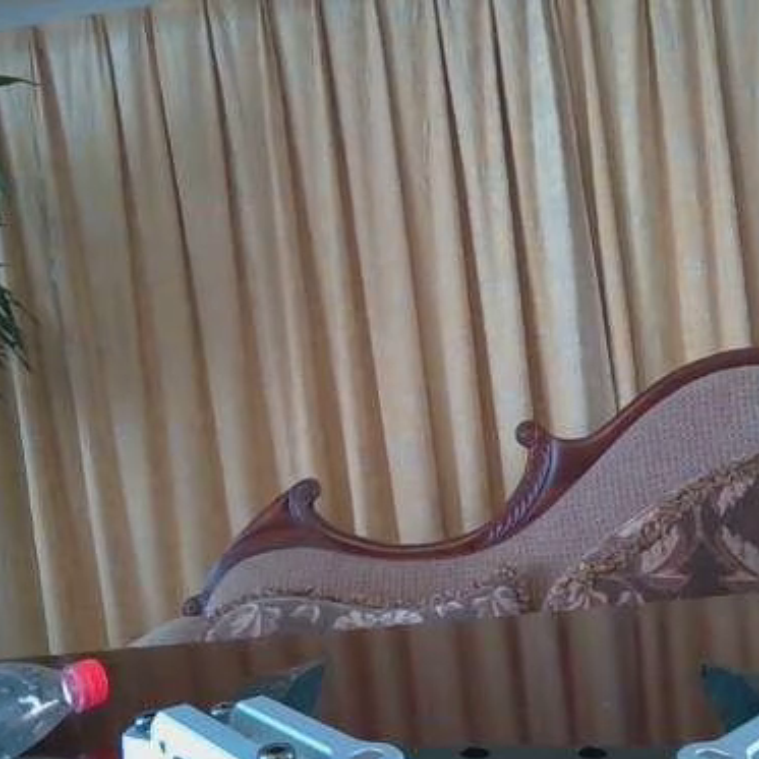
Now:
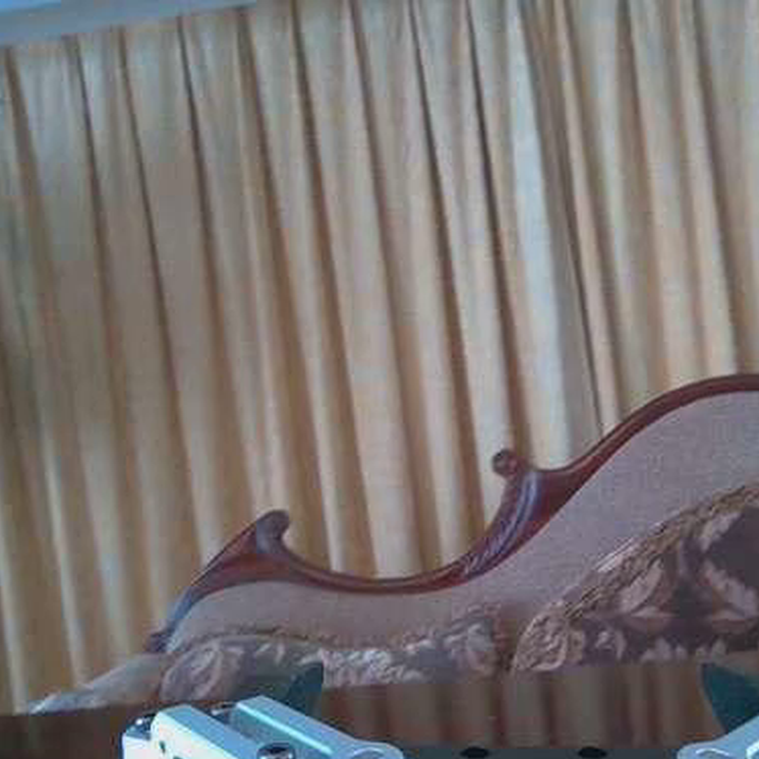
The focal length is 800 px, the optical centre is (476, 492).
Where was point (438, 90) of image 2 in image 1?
[459, 68]
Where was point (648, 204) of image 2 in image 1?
[664, 181]
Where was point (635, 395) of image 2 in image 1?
[652, 369]
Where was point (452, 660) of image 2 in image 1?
[479, 620]
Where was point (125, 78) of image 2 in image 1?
[151, 57]
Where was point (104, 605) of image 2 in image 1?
[137, 572]
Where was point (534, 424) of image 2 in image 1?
[553, 396]
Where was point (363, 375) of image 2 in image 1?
[386, 349]
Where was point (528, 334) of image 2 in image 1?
[547, 309]
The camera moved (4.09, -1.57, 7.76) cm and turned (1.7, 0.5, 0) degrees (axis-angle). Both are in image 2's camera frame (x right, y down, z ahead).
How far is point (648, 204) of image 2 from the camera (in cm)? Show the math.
In image 1: (664, 181)
Lens distortion: small
Corrected for the turn = (664, 181) rotated by (-1.7, -0.5, 0) degrees = (655, 209)
Disparity in x = 655 - 648 = 7 px, too small to triangulate
Estimated depth ≈ 228.3 cm
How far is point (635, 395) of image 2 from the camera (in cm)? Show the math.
In image 1: (652, 369)
Lens distortion: small
Corrected for the turn = (652, 369) rotated by (-1.7, -0.5, 0) degrees = (644, 393)
Disparity in x = 644 - 635 = 9 px, too small to triangulate
Estimated depth ≈ 229.1 cm
